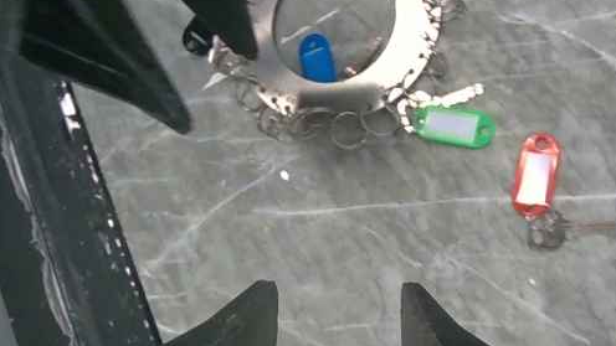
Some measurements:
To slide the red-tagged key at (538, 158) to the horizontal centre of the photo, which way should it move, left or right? Left.
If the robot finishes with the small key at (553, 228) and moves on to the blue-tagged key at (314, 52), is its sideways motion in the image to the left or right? Left.
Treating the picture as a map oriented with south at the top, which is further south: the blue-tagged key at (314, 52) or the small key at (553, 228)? The blue-tagged key.
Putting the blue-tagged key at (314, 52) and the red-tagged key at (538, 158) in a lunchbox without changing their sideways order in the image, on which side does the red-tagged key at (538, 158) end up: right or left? Right.
